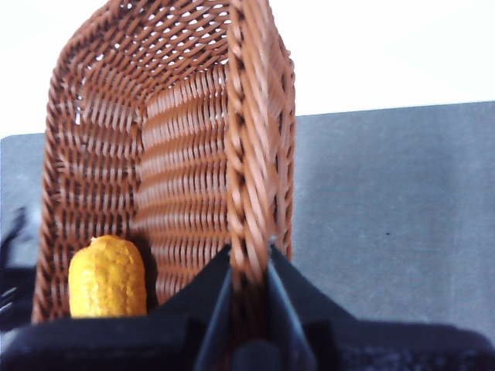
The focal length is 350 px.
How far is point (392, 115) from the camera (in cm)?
68.5
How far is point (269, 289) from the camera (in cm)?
11.5
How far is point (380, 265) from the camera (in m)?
0.517
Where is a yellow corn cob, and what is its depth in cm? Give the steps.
Pixel: (107, 277)
Endpoints: (68, 276), (145, 276)
Size in pixels = 145 - 68 = 77 px
Actual size ≈ 4.3 cm
Depth = focal length * actual size / size in pixels = 350 * 4.3 / 77 = 19.5 cm
